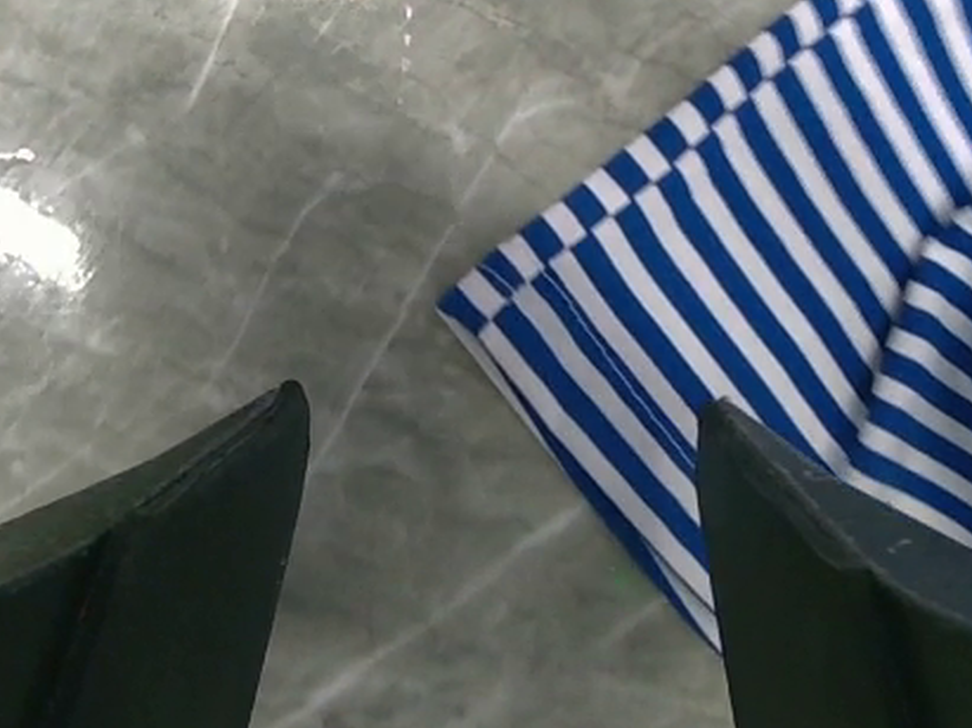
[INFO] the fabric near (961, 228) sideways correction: 9 cm to the right
